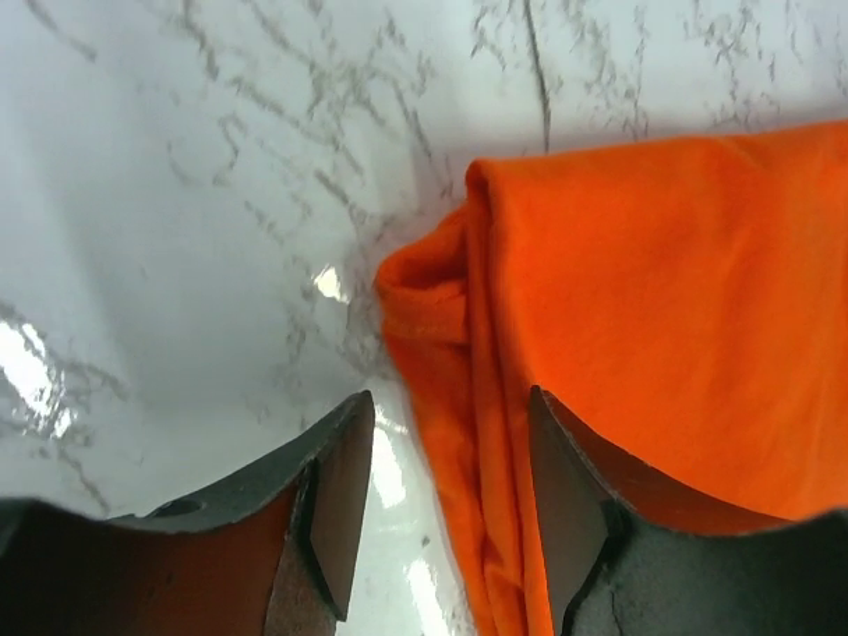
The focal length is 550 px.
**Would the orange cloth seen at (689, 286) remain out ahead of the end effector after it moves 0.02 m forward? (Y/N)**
Y

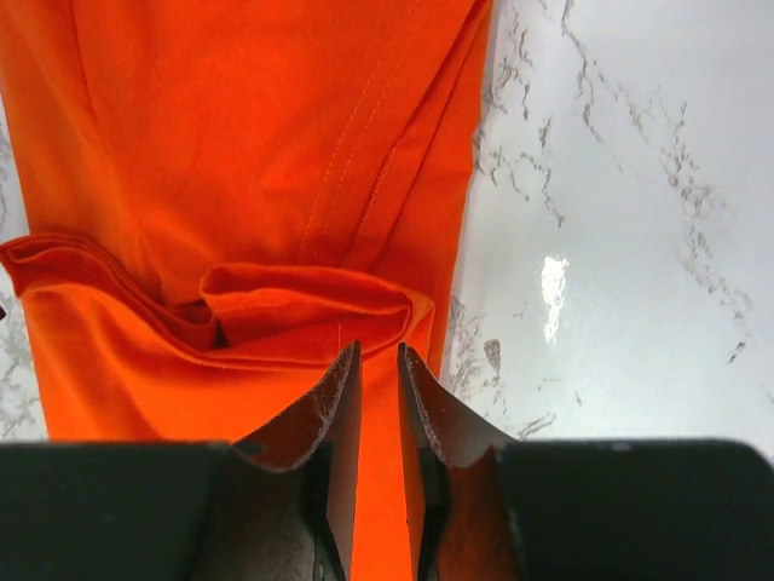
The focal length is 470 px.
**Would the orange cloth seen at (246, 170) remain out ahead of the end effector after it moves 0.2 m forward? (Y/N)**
N

